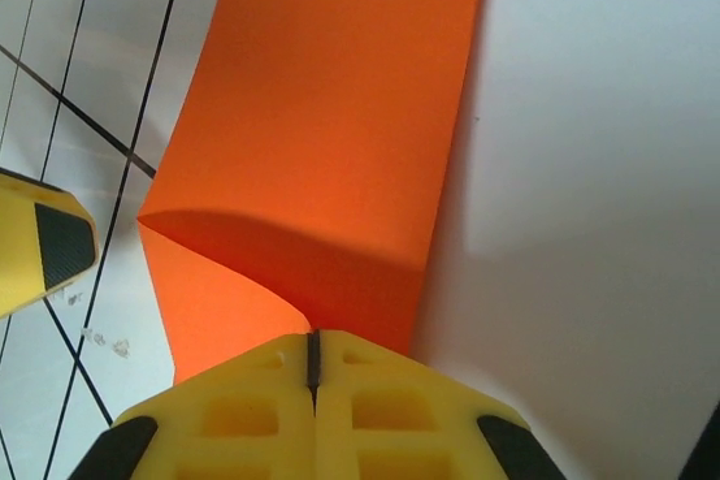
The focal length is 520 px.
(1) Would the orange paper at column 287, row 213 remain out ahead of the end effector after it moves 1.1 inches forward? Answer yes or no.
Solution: Yes
